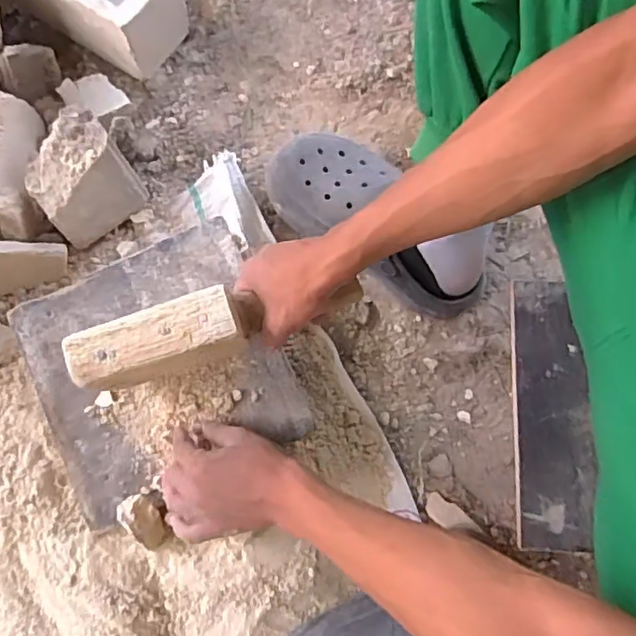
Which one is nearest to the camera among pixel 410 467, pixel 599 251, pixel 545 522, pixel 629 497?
pixel 629 497

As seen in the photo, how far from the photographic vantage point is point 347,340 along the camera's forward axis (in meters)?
0.687

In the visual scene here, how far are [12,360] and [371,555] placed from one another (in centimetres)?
46.3

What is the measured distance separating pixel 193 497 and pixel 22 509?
0.211 metres

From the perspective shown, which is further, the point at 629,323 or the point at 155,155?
the point at 155,155

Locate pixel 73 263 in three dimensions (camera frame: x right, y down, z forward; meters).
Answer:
(-0.280, -0.062, 0.686)

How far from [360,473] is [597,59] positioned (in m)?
0.447

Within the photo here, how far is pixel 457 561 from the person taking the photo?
0.360 metres

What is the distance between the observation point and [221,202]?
2.287 feet

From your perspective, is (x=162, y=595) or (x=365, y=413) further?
(x=365, y=413)

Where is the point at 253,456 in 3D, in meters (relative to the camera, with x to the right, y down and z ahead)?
(-0.054, 0.115, 0.500)

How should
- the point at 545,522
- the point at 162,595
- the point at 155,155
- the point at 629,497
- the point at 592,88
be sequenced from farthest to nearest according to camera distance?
the point at 155,155, the point at 162,595, the point at 545,522, the point at 629,497, the point at 592,88

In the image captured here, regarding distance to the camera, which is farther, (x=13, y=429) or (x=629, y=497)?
(x=13, y=429)

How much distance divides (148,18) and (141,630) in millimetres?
645

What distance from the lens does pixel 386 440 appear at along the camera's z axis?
65.4cm

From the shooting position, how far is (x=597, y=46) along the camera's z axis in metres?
0.334

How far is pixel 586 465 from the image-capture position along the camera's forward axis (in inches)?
20.84

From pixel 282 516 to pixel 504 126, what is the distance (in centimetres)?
33.1

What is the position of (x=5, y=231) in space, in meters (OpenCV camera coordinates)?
(-0.338, -0.094, 0.648)

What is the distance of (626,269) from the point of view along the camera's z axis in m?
0.406

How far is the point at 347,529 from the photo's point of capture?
416 millimetres

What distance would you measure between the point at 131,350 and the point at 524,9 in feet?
1.249

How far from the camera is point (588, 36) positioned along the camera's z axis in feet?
1.129
